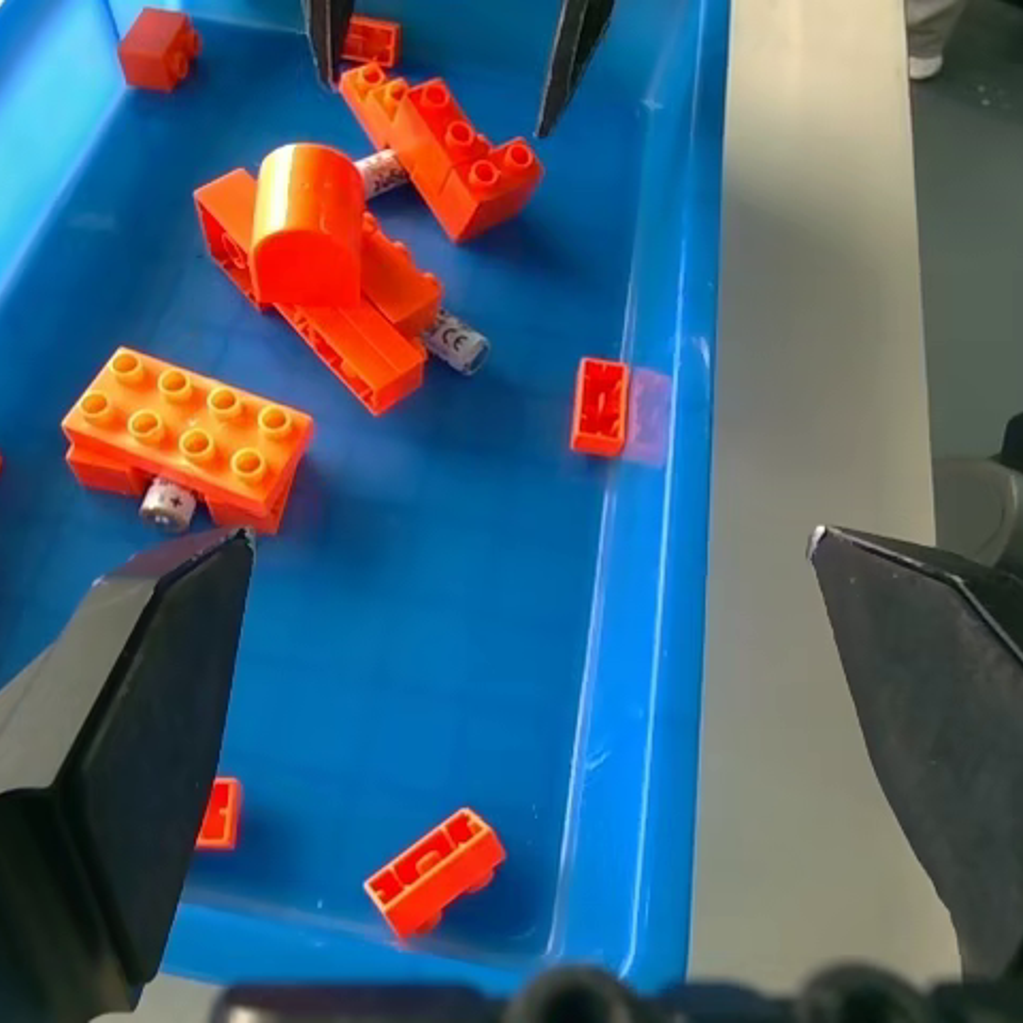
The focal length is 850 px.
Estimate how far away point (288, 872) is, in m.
0.19
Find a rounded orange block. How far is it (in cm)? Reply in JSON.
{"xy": [307, 207], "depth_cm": 21.1}
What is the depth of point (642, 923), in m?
0.14
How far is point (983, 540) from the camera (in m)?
0.40
